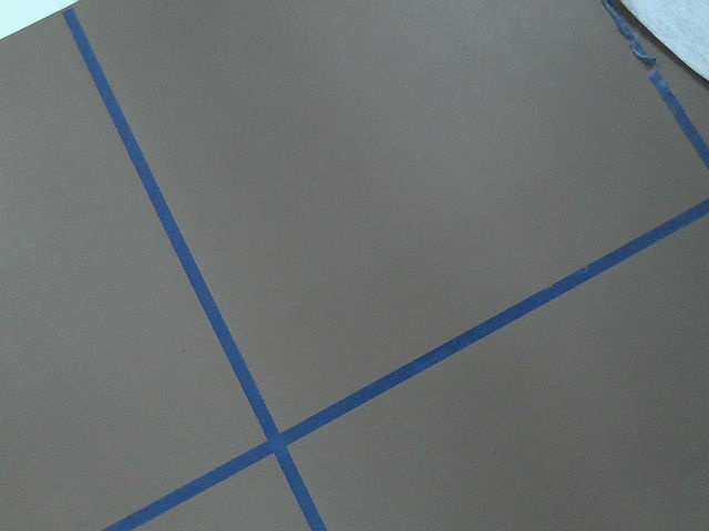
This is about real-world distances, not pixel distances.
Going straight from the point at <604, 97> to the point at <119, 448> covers 469 mm.
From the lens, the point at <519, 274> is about 399 mm away.
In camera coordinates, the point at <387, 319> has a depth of 395 mm.
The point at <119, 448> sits 384 mm from the camera.
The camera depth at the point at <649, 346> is 390 mm.
